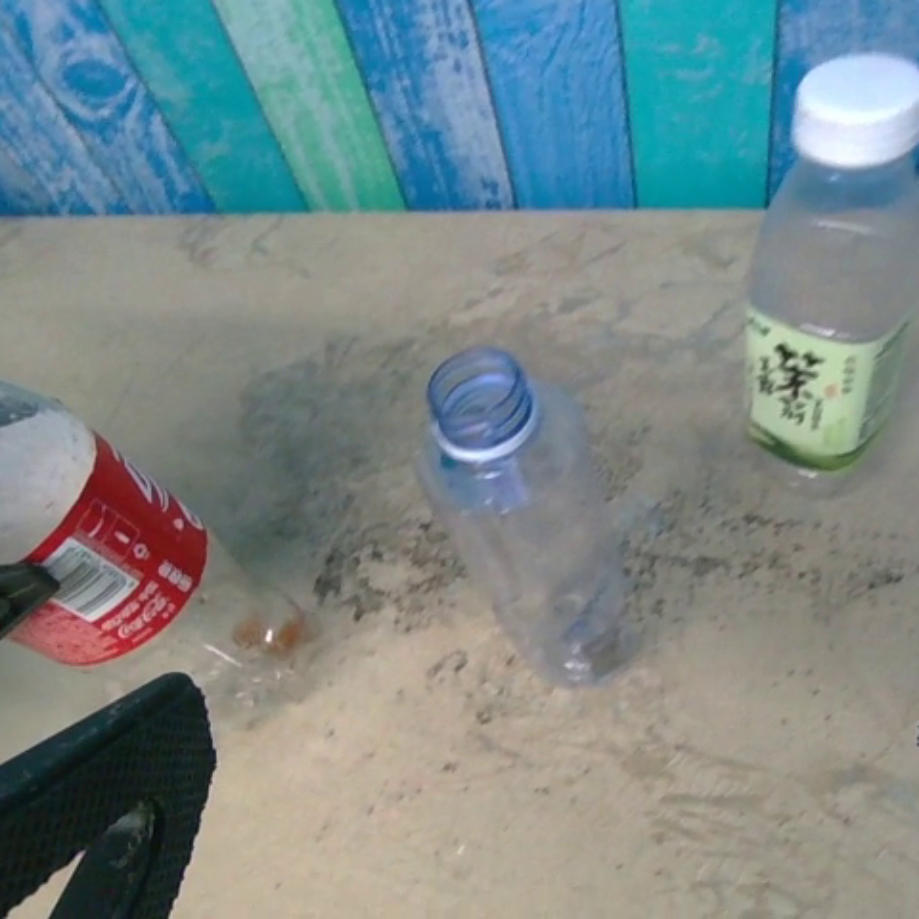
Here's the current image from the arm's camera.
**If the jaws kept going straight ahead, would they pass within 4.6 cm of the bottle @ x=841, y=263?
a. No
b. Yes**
a. No

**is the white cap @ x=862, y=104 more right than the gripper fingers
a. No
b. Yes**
b. Yes

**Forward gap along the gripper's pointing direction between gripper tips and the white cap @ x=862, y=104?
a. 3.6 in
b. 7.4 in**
b. 7.4 in

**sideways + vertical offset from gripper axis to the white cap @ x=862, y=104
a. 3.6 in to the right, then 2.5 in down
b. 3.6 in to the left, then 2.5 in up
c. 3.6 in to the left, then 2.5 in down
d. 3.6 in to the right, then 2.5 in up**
d. 3.6 in to the right, then 2.5 in up

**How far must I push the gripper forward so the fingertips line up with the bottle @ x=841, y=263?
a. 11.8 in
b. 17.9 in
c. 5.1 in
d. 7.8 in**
d. 7.8 in

